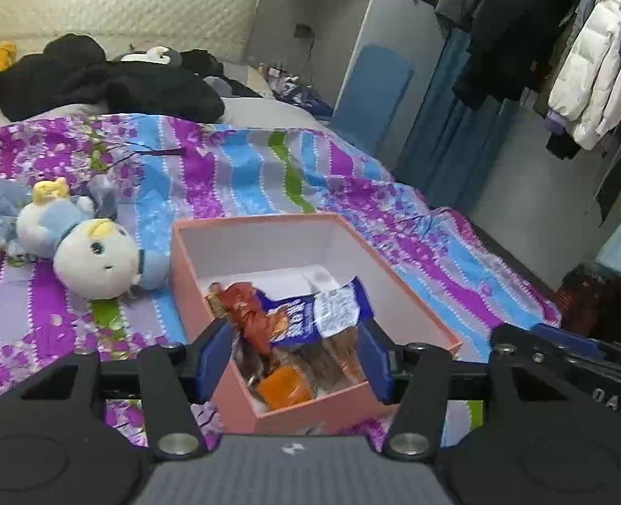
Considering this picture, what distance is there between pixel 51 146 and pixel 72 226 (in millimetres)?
275

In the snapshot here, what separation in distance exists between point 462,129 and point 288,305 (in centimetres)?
217.4

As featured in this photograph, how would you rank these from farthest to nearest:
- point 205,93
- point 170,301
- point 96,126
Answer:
point 205,93 > point 96,126 > point 170,301

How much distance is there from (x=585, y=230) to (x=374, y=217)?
1.677 metres

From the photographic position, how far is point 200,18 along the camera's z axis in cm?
172.4

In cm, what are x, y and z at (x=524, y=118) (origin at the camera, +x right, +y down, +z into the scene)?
(132.3, -80.5, 204.7)

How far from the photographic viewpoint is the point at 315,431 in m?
0.421

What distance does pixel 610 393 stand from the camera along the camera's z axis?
0.136m

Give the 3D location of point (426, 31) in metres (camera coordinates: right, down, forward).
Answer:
(0.723, -1.341, 2.053)

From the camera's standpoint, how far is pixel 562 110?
1.019 m

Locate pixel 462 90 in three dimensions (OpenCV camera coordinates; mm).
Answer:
(638, -664, 1446)

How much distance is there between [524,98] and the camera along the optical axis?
1.949 m

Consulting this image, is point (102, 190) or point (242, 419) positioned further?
point (102, 190)

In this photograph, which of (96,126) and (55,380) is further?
(96,126)

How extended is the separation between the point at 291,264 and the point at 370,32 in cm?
168.6

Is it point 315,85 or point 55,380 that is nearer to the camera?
point 55,380

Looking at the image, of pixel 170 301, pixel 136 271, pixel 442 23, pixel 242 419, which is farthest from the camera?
pixel 442 23

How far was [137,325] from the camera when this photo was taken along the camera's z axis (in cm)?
52.6

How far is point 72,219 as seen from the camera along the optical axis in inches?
20.11

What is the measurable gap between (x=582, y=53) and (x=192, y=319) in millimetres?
1326

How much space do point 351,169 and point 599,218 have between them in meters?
1.047

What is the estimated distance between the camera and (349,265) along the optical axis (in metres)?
0.703

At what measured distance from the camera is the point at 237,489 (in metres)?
0.050
